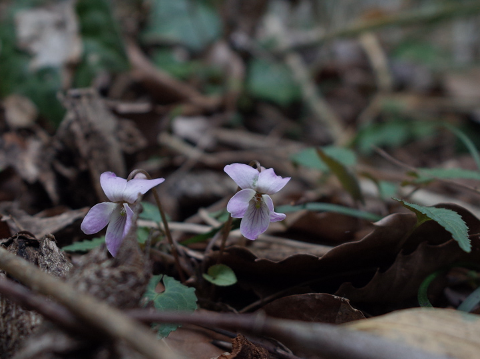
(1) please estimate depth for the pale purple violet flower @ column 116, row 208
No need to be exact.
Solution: 12 cm.
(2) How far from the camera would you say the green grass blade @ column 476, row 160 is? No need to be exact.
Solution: 17 cm.
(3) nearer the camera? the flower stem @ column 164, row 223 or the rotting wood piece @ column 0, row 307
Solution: The rotting wood piece.
